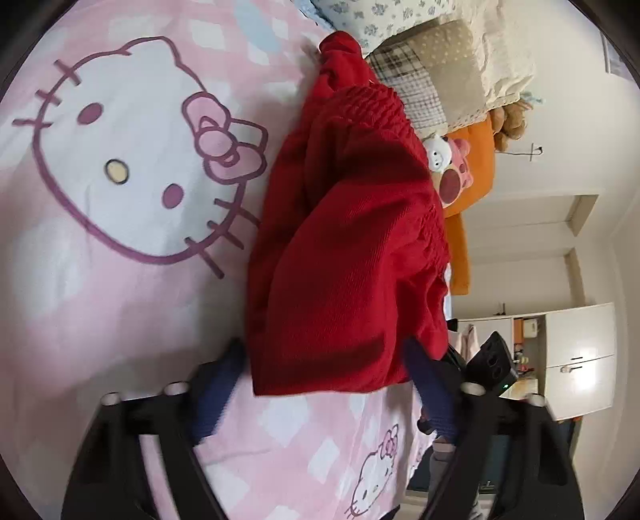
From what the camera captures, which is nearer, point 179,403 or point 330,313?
point 179,403

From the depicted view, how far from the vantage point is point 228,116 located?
0.129 m

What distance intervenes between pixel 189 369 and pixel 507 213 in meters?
2.521

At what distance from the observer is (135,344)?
0.081 metres

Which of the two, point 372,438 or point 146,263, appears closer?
point 146,263

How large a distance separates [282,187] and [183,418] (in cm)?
13.5

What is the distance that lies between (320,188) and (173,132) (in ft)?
0.302

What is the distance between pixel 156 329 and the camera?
3.55 inches

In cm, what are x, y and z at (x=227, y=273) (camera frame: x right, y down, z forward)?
(-5.1, -0.1, 12.7)

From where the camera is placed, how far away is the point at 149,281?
0.295ft

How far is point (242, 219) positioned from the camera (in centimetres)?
13.9

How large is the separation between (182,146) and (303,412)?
18.0 cm

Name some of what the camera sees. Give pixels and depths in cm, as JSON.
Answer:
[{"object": "pink cat-print bedspread", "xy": [119, 300], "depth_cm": 7.7}, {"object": "red knitted garment", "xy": [352, 239], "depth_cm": 10.6}]

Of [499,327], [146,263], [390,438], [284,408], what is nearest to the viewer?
[146,263]

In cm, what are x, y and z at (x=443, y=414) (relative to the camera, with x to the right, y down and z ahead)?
(4.3, 5.0, 7.1)

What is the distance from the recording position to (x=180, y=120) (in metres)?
0.100

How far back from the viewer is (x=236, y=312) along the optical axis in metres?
0.130

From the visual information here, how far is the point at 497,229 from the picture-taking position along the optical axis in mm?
2087
